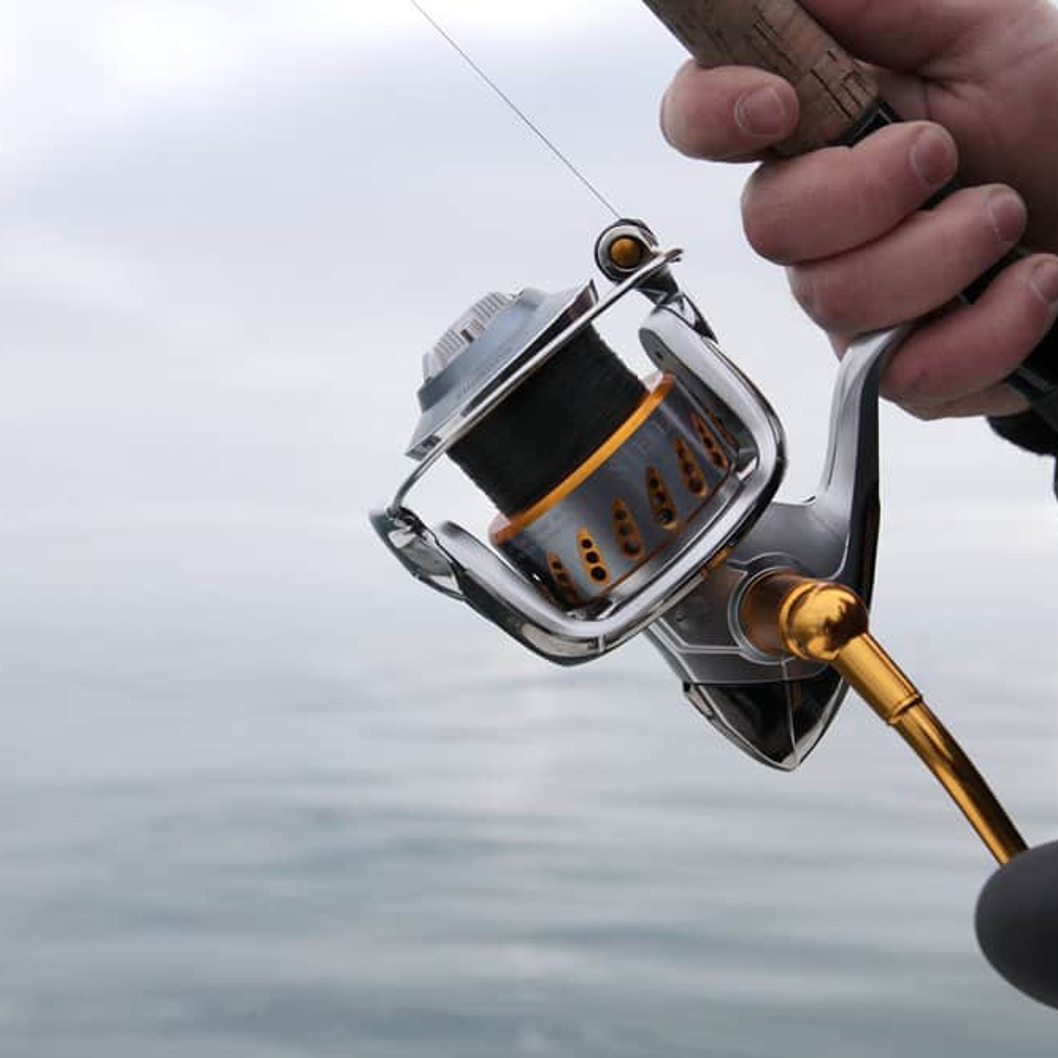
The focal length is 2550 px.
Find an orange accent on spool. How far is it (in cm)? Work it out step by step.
Pixel: (584, 468)
Edges: (494, 543), (671, 387)
Size in pixels = √((671 - 494)² + (543 - 387)²) = 236 px
True size ≈ 4.1 cm
Depth = focal length × true size / size in pixels = 2550 × 4.1 / 236 = 44.3 cm
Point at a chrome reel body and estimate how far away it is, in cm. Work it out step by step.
Pixel: (700, 546)
Edges: (476, 360), (843, 684)
Size in pixels = √((843 - 476)² + (684 - 360)²) = 490 px
True size ≈ 8.6 cm
Depth = focal length × true size / size in pixels = 2550 × 8.6 / 490 = 44.8 cm
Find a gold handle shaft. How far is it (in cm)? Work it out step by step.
Pixel: (876, 682)
Edges: (768, 575), (1025, 847)
Size in pixels = √((1025 - 768)² + (847 - 575)²) = 374 px
True size ≈ 6.3 cm
Depth = focal length × true size / size in pixels = 2550 × 6.3 / 374 = 43.0 cm
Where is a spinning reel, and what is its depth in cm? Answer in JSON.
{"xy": [765, 601], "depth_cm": 44.1}
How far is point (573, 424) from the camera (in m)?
0.442
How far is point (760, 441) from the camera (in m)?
0.445
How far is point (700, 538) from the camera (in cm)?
44.0
